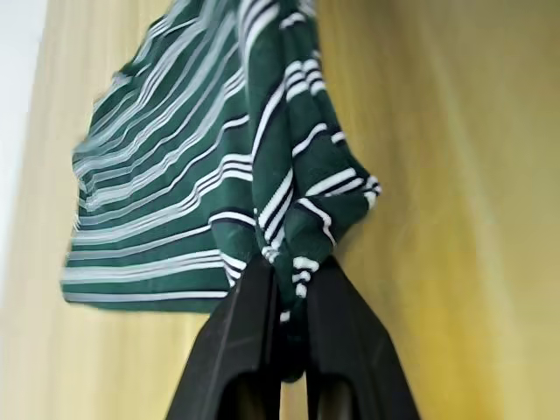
| nearest to cam (the spot at (x=228, y=304)|the spot at (x=175, y=177)) | The spot at (x=228, y=304). |
| nearest to cam (the spot at (x=204, y=311)|the spot at (x=285, y=156)) | The spot at (x=285, y=156). |
| nearest to cam (the spot at (x=317, y=305)|the spot at (x=364, y=203)) | The spot at (x=317, y=305). |
| the spot at (x=283, y=89) depth from viewpoint | 9.5 centimetres. |
| the spot at (x=283, y=89) ↔ the spot at (x=204, y=311) distance | 11.6 centimetres. |
| the spot at (x=228, y=304) distance from the spot at (x=285, y=156) | 5.1 centimetres. |
| range the spot at (x=175, y=177) to the spot at (x=364, y=203) | 15.3 centimetres. |
